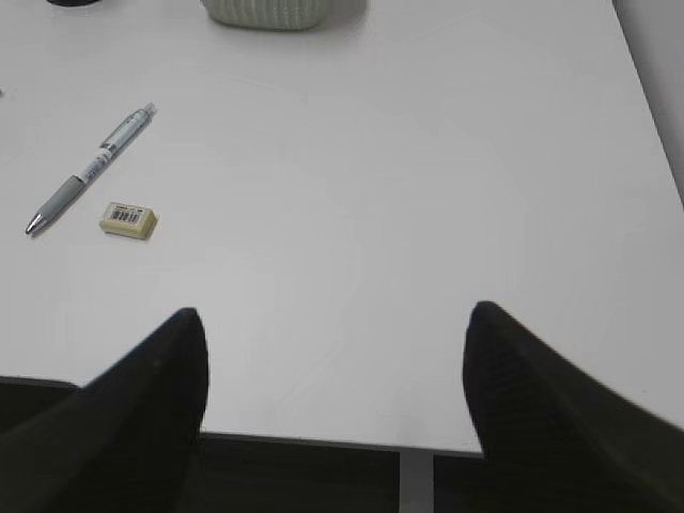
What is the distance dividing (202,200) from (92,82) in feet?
0.565

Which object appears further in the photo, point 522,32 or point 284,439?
point 522,32

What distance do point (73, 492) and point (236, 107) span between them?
0.427 meters

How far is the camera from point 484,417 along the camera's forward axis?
110 millimetres

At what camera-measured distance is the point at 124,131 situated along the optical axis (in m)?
0.430

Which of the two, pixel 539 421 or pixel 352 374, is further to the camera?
pixel 352 374

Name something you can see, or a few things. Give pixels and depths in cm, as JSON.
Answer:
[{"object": "pen", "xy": [93, 170], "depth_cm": 41.1}, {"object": "eraser", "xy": [127, 219], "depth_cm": 38.1}]

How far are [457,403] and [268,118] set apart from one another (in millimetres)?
277

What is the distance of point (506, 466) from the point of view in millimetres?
100

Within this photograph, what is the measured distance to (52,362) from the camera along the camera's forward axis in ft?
1.103

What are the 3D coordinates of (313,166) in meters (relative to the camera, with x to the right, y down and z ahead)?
(-0.025, -0.057, 0.425)

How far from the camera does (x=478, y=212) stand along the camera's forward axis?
403 millimetres

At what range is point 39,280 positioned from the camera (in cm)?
36.7

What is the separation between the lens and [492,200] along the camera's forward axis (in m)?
0.409

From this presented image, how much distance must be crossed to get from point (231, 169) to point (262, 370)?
16.9cm

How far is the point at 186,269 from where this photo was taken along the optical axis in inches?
14.66

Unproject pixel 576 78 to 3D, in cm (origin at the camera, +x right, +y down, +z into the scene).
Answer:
(21.2, -14.5, 48.4)
